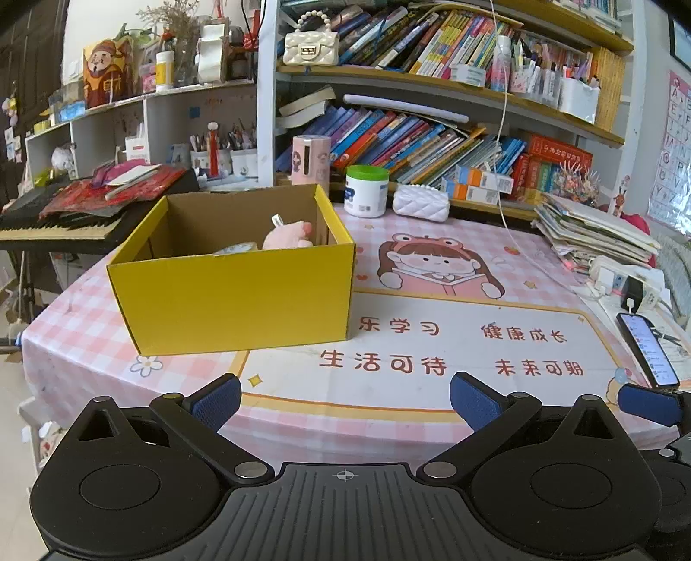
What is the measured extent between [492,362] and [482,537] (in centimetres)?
34.0

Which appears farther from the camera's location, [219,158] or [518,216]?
[219,158]

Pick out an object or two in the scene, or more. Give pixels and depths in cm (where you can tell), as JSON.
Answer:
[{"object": "yellow cardboard box", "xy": [233, 298], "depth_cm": 29.2}, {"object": "pink plush toy", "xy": [287, 237], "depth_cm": 40.6}, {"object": "pink checked table mat", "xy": [389, 414], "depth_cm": 28.2}, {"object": "keyboard", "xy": [56, 220]}]

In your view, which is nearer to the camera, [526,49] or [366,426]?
[366,426]

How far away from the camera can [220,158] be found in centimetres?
88.1

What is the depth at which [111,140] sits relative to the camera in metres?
0.920

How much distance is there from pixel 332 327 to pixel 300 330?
3.4 centimetres

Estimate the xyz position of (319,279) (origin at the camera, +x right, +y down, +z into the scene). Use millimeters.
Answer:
(-26, -17, 304)

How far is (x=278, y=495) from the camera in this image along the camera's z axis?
5.2cm

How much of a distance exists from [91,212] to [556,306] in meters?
0.944

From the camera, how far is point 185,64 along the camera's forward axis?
67.2cm

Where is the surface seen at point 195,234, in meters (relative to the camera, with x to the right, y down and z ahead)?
(-0.231, -0.097, 0.448)

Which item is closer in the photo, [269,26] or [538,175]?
[269,26]

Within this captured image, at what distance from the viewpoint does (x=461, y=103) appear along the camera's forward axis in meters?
0.697

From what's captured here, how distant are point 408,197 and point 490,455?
666 millimetres

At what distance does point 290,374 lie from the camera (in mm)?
314

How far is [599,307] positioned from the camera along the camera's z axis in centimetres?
45.6

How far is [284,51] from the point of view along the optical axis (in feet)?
1.981
